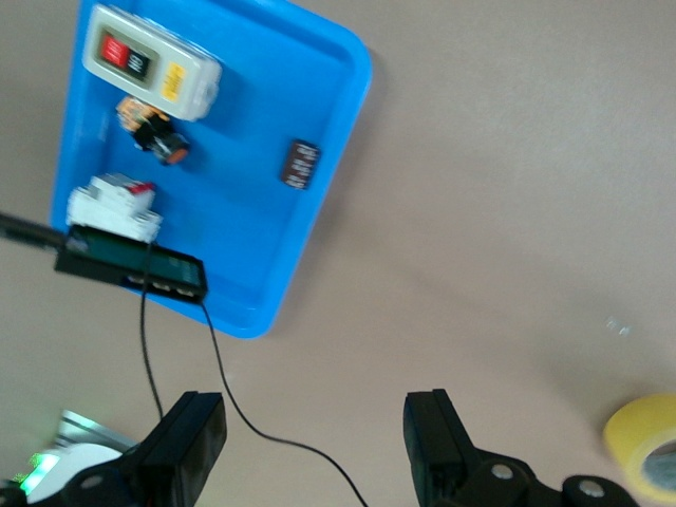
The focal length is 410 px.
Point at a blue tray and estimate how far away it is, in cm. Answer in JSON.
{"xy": [260, 232], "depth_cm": 44.4}
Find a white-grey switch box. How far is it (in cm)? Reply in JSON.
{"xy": [151, 62], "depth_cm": 34.4}
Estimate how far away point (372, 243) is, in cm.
43.3
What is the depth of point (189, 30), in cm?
38.0
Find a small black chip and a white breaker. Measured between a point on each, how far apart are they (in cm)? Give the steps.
Small black chip: at (301, 163), depth ≈ 38.3 cm
White breaker: at (114, 206), depth ≈ 41.6 cm
Difference across the image ≈ 19.8 cm
Depth difference = 41.6 − 38.3 = 3.3 cm
Total distance = √(difference across the image² + depth difference²) = √(19.8² + 3.3²) = 20.1 cm
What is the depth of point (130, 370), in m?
0.54
